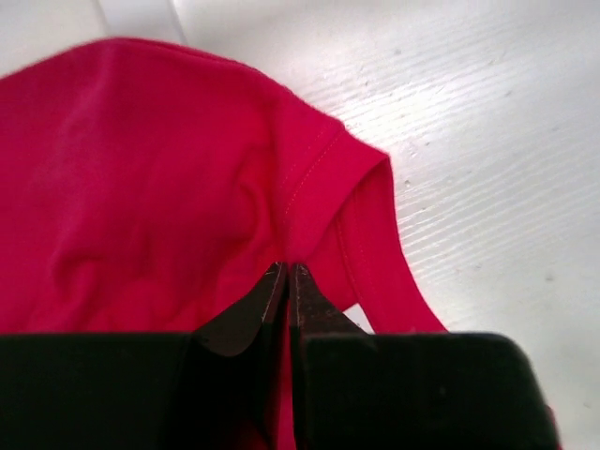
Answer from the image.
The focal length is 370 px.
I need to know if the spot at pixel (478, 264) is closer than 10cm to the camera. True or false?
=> false
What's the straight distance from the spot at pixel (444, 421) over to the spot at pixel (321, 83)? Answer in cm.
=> around 17.4cm
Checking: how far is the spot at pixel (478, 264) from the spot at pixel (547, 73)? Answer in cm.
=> around 9.8cm
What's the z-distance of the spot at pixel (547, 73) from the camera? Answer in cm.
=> around 17.5cm
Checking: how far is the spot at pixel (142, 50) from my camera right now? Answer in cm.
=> around 15.4cm
